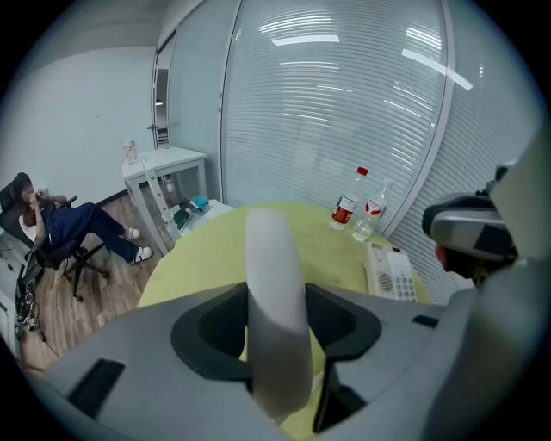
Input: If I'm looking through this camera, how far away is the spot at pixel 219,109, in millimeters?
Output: Roughly 667mm.
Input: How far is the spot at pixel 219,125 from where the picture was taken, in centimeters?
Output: Maybe 73.2cm.
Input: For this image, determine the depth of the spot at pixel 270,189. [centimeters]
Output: Close to 79.1cm.
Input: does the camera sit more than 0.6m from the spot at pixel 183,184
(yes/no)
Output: Yes
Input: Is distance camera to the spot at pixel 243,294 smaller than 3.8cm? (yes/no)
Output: No
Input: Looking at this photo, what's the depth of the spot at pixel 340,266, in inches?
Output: Its depth is about 12.8in.
